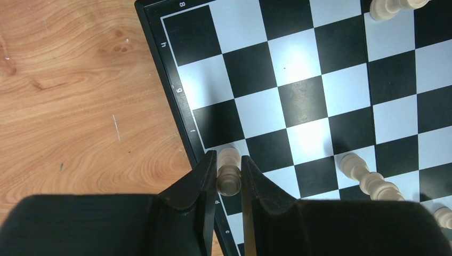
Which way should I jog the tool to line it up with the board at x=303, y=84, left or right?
right
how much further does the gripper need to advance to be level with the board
4.8 cm along the approach axis.
